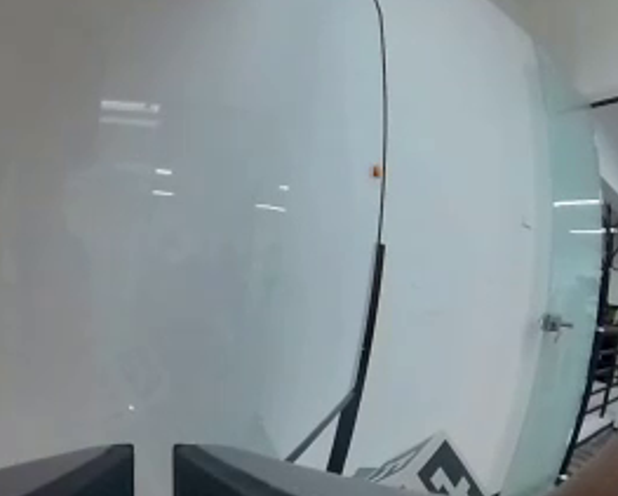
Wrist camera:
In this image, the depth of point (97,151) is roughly thirteen centimetres.
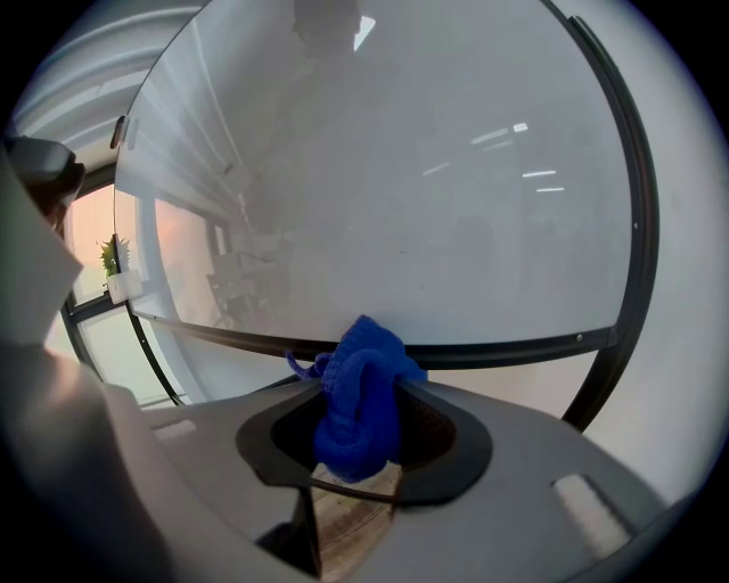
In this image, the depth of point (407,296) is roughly ten centimetres.
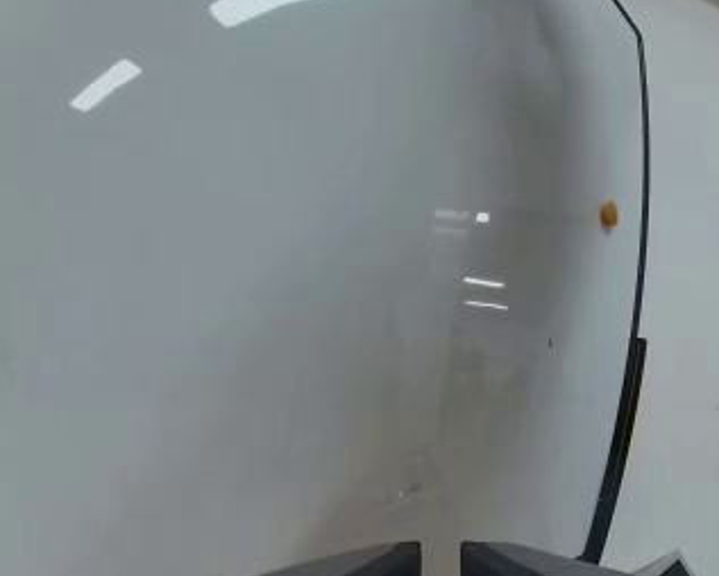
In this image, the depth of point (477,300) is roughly twenty-four centimetres.
